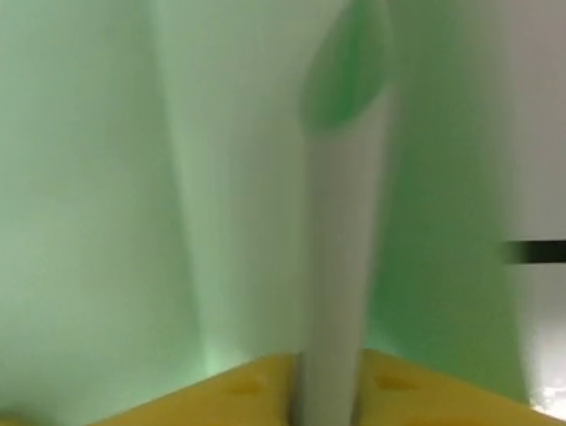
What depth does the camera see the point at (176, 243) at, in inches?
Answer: 5.1 in
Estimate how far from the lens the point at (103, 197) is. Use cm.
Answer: 13.1 cm
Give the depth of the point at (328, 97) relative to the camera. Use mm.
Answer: 106 mm
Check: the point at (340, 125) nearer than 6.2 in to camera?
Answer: yes
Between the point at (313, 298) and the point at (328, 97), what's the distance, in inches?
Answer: 1.4 in
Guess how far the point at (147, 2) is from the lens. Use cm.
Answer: 11.5 cm
